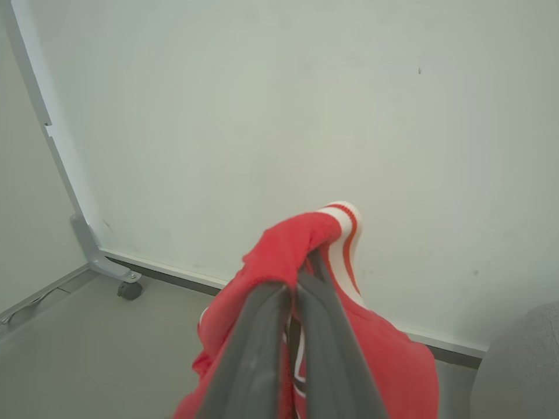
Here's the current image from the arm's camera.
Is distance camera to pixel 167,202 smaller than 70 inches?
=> yes
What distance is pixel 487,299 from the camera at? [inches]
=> roughly 18.9 inches
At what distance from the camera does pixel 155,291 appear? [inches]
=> roughly 35.2 inches
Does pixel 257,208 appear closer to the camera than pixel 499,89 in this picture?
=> no
